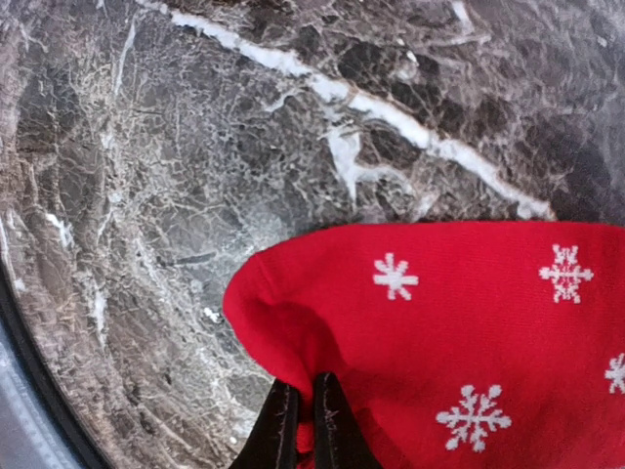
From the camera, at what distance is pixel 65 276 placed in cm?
13.7

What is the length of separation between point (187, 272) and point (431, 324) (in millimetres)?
79

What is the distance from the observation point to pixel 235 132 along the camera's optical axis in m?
0.10

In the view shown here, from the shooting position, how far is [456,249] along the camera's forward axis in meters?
0.07

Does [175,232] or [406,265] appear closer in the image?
[406,265]

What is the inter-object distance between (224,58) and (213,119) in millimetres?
22

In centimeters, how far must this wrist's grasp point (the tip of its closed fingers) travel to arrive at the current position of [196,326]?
4.6

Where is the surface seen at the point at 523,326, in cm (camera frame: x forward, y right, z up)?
(6.9, 5.5, -2.3)

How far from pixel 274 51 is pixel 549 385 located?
126mm

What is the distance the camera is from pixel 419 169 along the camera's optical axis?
83 millimetres

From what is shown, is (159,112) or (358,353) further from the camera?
(159,112)

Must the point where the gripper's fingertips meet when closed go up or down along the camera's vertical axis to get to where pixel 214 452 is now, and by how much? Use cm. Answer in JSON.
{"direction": "down", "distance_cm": 3.8}

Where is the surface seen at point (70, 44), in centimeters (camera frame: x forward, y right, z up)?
(12.9, -12.4, 10.2)

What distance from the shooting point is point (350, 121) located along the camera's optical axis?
0.289 ft

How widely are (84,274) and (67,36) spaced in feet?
0.43

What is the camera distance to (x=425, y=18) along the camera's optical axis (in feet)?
0.26

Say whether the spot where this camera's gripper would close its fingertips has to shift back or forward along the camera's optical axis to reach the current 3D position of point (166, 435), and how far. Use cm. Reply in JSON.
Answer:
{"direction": "forward", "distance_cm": 2.9}

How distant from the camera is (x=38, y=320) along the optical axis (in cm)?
15.3

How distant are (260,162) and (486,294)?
0.237ft

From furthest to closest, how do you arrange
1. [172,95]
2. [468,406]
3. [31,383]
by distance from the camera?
1. [31,383]
2. [172,95]
3. [468,406]

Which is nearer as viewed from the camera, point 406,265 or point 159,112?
point 406,265

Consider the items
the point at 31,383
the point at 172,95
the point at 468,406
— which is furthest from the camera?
the point at 31,383

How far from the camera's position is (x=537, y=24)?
0.220 ft

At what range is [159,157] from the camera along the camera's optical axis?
11.0cm

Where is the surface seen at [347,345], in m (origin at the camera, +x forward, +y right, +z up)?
(0.085, 0.012, -0.029)

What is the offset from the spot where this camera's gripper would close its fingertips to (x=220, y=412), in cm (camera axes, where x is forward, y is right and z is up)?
(1.7, -3.1, -1.5)

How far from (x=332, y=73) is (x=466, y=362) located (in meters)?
0.09
